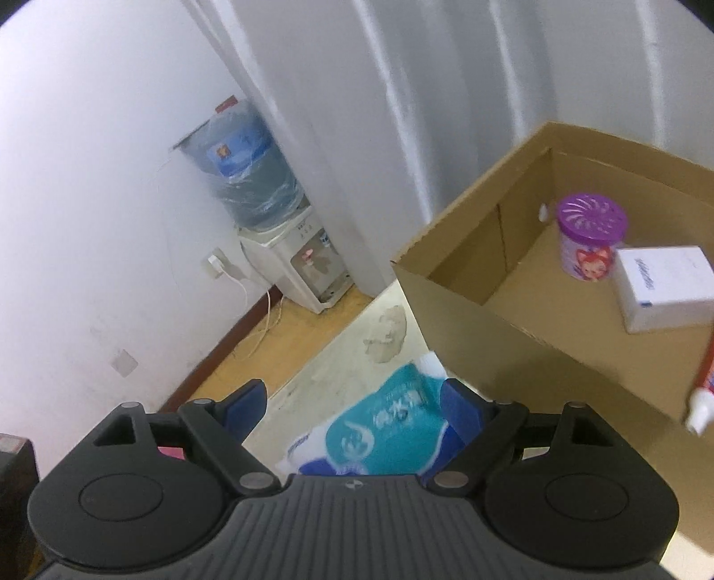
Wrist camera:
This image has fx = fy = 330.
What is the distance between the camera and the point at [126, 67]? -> 559mm
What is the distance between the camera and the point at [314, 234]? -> 1043mm
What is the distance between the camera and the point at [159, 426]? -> 74mm
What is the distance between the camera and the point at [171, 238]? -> 903mm
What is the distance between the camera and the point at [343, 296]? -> 1223mm
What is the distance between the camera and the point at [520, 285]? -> 292mm
